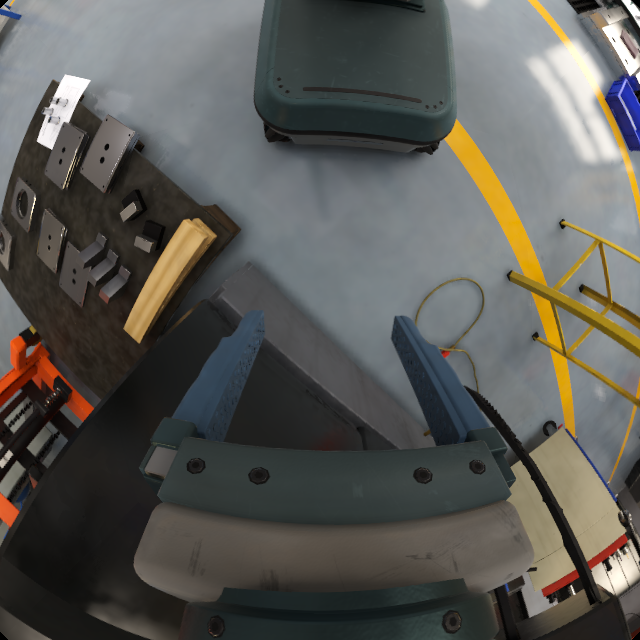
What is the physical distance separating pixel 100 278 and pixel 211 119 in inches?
23.14

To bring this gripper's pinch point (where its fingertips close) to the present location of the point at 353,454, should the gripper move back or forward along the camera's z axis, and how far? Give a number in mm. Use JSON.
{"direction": "back", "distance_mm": 110}

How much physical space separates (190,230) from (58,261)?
0.63 m

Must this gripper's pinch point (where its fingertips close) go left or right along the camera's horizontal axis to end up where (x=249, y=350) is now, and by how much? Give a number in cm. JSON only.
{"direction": "left", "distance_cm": 4.0}

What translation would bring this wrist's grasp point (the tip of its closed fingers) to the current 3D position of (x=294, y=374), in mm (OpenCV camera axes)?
(-66, 125, 454)

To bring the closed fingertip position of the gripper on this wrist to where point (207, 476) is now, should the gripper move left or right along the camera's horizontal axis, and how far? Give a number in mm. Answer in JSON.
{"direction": "left", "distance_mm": 31}

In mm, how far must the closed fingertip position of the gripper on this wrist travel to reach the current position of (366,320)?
739

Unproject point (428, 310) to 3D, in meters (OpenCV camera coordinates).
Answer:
(0.372, -0.033, 0.874)

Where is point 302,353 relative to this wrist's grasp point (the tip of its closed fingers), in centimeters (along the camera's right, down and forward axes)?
(-4.9, 8.1, 50.1)

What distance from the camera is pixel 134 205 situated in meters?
0.55

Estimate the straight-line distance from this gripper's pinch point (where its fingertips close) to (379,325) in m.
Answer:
0.76

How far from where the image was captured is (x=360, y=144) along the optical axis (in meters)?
0.59

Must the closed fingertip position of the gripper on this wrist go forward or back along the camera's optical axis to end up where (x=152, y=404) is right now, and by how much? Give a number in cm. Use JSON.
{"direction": "forward", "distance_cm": 10.0}

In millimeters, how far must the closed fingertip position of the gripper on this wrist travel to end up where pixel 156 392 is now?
255

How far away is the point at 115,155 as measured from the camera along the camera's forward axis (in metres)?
0.50

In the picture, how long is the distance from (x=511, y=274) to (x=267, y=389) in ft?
2.94

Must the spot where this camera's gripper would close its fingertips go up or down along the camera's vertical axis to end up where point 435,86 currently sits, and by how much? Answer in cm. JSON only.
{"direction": "up", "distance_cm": 49.7}

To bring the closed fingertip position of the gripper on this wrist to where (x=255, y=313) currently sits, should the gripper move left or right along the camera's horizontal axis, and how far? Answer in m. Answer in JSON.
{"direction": "left", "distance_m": 0.044}

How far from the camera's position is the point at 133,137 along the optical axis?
48.5 cm

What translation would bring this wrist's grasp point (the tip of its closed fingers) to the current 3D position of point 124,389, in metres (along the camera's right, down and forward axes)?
(-0.232, 0.077, 0.079)
